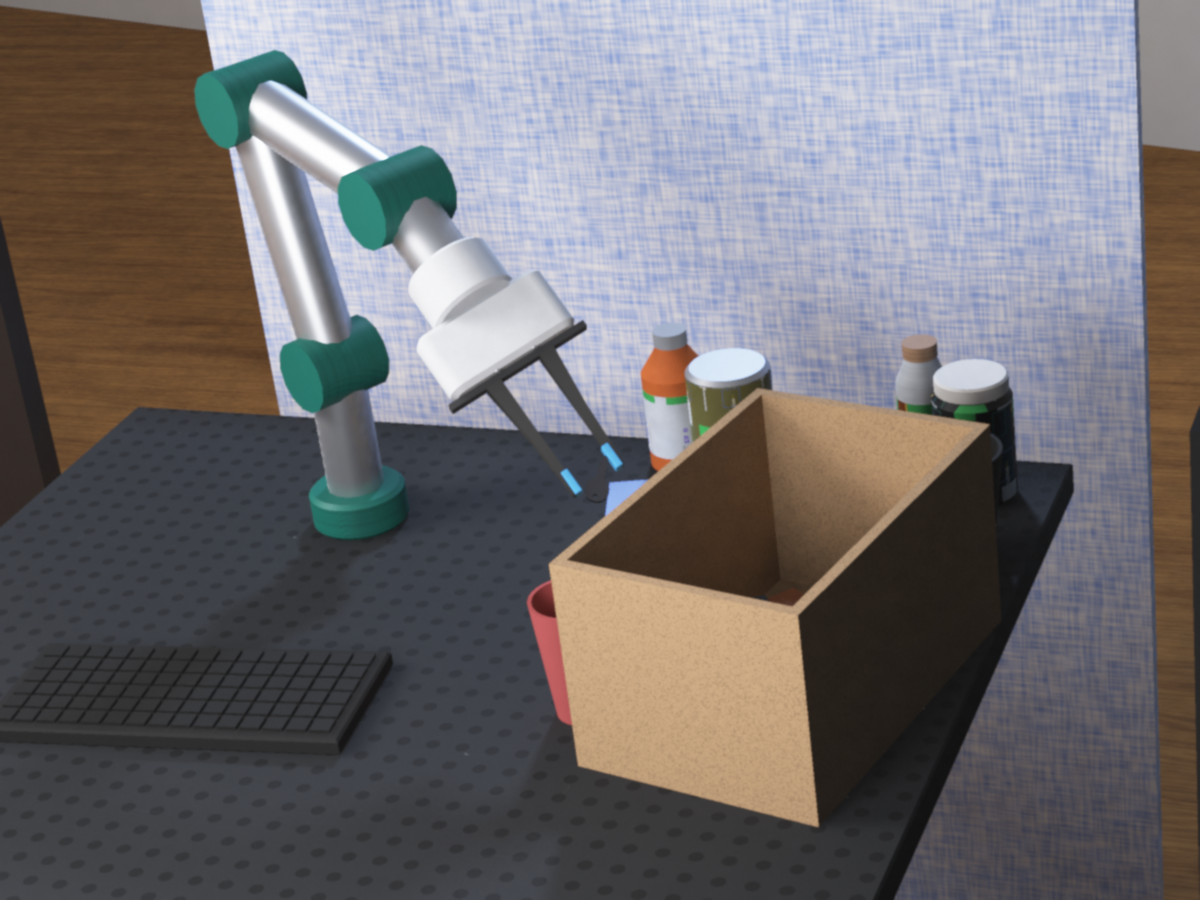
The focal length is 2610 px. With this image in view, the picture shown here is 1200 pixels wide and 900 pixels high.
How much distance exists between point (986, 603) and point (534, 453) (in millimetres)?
541

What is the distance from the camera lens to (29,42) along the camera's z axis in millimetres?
6470

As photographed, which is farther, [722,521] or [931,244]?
[931,244]

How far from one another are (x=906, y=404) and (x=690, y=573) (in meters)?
0.330

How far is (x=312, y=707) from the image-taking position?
1.999m

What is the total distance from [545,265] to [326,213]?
0.815 feet

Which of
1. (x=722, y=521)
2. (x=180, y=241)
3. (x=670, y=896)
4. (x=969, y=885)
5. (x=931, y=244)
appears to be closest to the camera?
(x=670, y=896)

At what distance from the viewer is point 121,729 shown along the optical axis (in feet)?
6.593

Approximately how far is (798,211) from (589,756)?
2.663 ft

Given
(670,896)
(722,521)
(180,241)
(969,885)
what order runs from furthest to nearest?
1. (180,241)
2. (969,885)
3. (722,521)
4. (670,896)

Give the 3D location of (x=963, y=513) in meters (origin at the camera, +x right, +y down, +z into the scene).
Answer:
(0.270, 0.047, 1.936)

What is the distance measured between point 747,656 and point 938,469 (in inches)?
8.99

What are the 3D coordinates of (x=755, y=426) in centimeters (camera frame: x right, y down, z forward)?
(12.2, -1.8, 204.5)

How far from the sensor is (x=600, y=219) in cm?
262.7

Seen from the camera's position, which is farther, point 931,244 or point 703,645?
point 931,244

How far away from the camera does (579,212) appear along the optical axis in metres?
2.632

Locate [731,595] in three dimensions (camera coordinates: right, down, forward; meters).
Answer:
(0.089, 0.099, 1.768)

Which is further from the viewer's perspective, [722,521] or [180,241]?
[180,241]

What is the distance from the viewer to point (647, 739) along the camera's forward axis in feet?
6.109

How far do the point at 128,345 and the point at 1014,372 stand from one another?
8.030 feet

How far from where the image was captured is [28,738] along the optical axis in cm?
203.0

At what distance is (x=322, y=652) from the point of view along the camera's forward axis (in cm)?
207.3

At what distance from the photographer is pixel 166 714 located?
2.016 m
